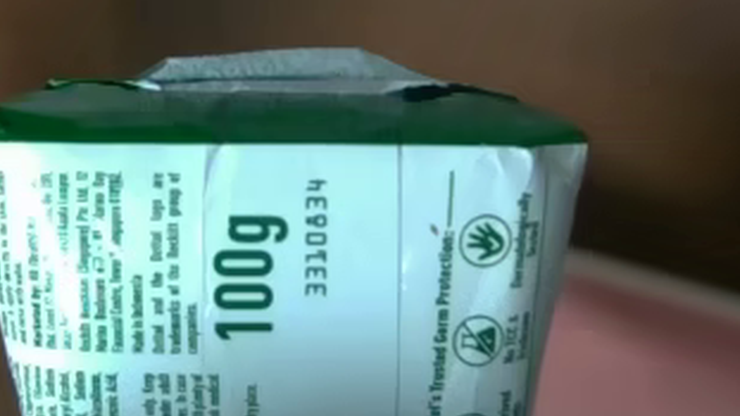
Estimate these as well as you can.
Check whether the distance from the camera to point (403, 62) exceeds 430 mm.

No

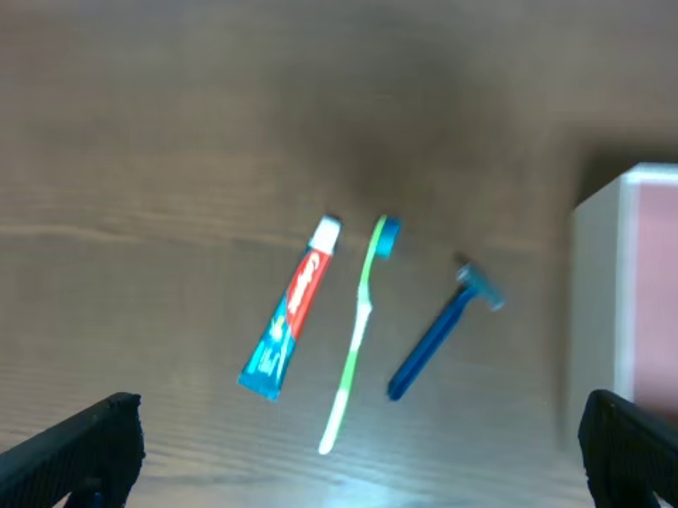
Check whether the distance from the camera to point (462, 370) exceeds 810 mm.

No

